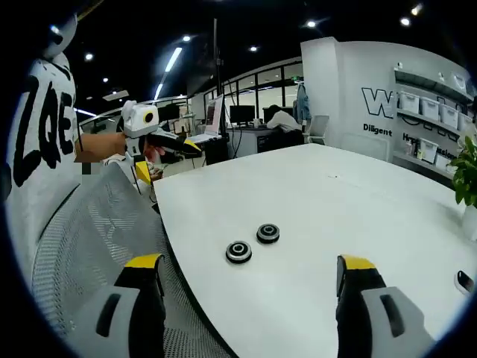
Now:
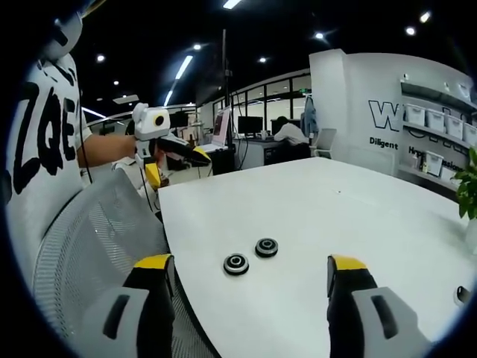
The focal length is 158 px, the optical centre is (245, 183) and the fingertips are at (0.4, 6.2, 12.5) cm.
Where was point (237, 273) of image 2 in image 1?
[240, 261]
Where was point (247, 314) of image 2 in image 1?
[253, 303]
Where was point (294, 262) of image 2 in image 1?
[297, 248]
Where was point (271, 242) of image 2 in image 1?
[272, 227]
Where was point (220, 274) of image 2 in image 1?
[223, 263]
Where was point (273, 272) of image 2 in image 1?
[276, 258]
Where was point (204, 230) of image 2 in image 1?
[203, 219]
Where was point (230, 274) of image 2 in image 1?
[233, 263]
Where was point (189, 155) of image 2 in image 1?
[180, 148]
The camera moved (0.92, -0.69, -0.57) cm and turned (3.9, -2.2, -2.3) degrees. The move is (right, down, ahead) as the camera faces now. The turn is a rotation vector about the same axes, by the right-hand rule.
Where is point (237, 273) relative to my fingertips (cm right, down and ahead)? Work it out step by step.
Match in image 1: (240, 261)
Lens distortion: too large to triangulate
Depth: about 23.4 cm
Right of the camera: about -1.3 cm
Down from the camera: about 15.1 cm
From the fingertips = (right, down, depth) - fingertips = (-1.3, 15.1, 23.4) - (0.4, 6.2, 12.5) = (-1.7, 8.9, 10.9) cm
Is that point where the fingertips would close? no
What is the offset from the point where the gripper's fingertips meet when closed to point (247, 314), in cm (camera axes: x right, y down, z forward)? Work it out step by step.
Match in image 1: (253, 303)
Lens distortion: too large to triangulate
Depth: about 16.6 cm
Right of the camera: about 0.3 cm
Down from the camera: about 18.4 cm
From the fingertips = (right, down, depth) - fingertips = (0.3, 18.4, 16.6) - (0.4, 6.2, 12.5) = (-0.1, 12.2, 4.1) cm
Is that point where the fingertips would close? no
